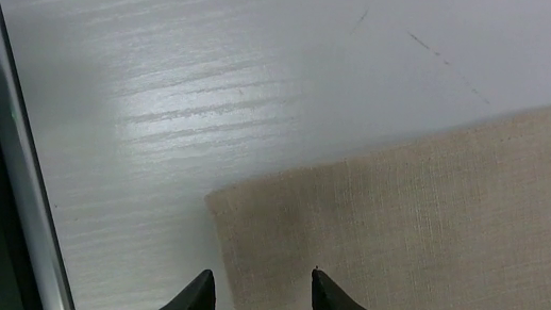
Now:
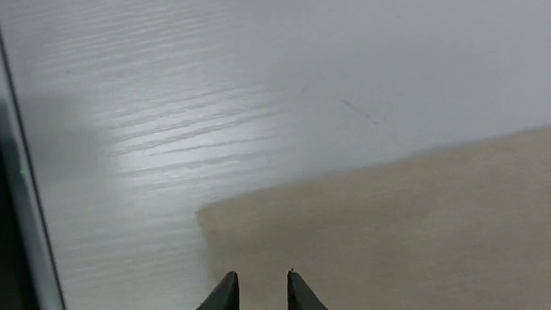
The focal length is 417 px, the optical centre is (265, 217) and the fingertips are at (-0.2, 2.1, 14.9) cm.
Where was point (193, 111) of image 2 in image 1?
[223, 41]
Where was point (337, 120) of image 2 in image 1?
[398, 59]
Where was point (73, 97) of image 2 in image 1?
[74, 18]
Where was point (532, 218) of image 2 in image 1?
out of view
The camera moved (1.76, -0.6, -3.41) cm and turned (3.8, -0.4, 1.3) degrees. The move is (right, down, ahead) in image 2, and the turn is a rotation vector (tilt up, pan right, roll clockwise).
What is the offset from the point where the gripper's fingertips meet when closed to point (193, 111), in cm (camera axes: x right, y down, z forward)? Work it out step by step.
In image 1: (223, 41)
Lens distortion: small
Corrected for the turn = (223, 41) rotated by (-3.8, 0.4, -1.3) degrees = (223, 74)
Shift in y = 74 - 111 = -37 px
Pixels from centre = 74 - 217 = -143 px
Depth = (focal length * move down - pixels from centre * move ahead) / shift = (417 * (-0.6) - (-143) * (-3.41)) / (-37) = (-250.2 - 487.63) / (-37) = -737.83 / (-37) = 19.9 cm
Right of the camera = (x - centre x) * depth / focal length = (193 - 265) * 19.9 / 417 = -3.4 cm
Down from the camera = (y - centre y) * depth / focal length = (111 - 217) * 19.9 / 417 = -5.1 cm
Offset = (right, down, depth) - fingertips = (-3.4, -5.1, 19.9) - (-0.2, 2.1, 14.9) = (-3.2, -7.2, 5.0) cm
Between the fingers? no
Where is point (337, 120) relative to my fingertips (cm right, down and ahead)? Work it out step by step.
In image 1: (398, 59)
Lens distortion: small
Corrected for the turn = (398, 59) rotated by (-3.8, 0.4, -1.3) degrees = (395, 87)
Shift in x = 395 - 337 = 58 px
Pixels from centre = 395 - 265 = 130 px
Depth = (focal length * move right - pixels from centre * move ahead) / shift = (417 * 1.76 - 130 * (-3.41)) / 58 = (733.92 - (-443.3)) / 58 = 1177.22 / 58 = 20.3 cm
Right of the camera = (x - centre x) * depth / focal length = (337 - 265) * 20.3 / 417 = 3.5 cm
Down from the camera = (y - centre y) * depth / focal length = (120 - 217) * 20.3 / 417 = -4.7 cm
Offset = (right, down, depth) - fingertips = (3.5, -4.7, 20.3) - (-0.2, 2.1, 14.9) = (3.7, -6.8, 5.4) cm
Between the fingers? no
